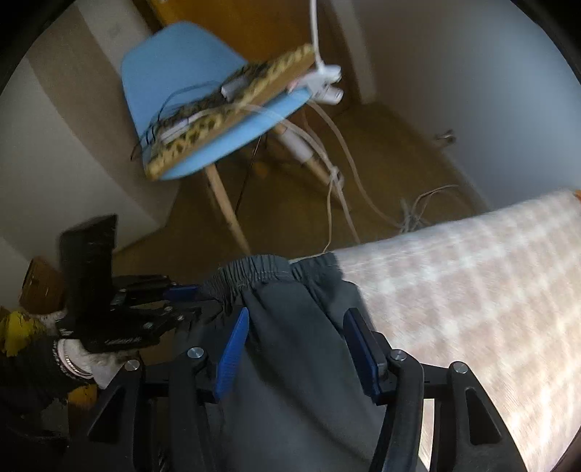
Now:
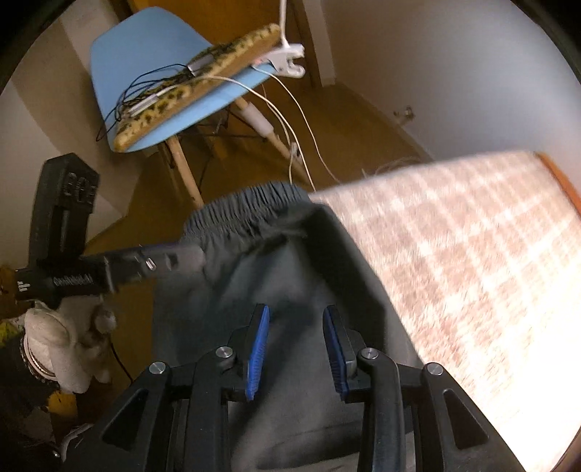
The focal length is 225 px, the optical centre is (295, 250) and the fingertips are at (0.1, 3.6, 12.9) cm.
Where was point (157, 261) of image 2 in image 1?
[186, 313]
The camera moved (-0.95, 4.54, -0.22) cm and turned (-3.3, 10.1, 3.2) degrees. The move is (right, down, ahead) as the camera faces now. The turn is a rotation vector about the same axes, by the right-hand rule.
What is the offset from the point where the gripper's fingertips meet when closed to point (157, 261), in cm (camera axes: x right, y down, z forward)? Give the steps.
Match in image 1: (186, 313)
Lens distortion: too large to triangulate
Depth ≈ 14.5 cm
Right of the camera ≈ -10.3 cm
Down from the camera ≈ 0.8 cm
From the fingertips = (right, down, depth) - fingertips = (-10.3, 0.8, 14.5) - (0.1, 3.6, 12.9) = (-10.4, -2.8, 1.6) cm
Between the fingers? no
